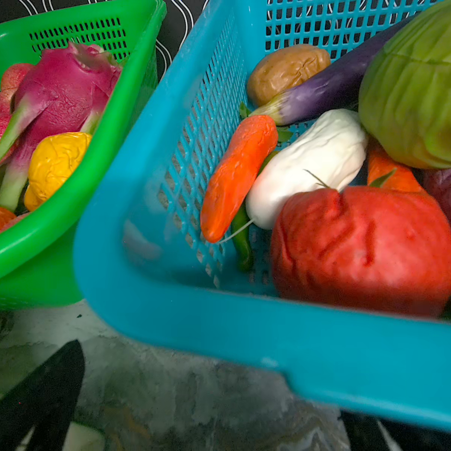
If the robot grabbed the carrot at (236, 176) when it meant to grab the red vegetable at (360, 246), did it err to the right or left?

left

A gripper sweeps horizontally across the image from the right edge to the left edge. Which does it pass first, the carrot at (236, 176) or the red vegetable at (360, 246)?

the red vegetable

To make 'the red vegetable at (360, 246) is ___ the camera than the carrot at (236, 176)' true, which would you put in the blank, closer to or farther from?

closer to

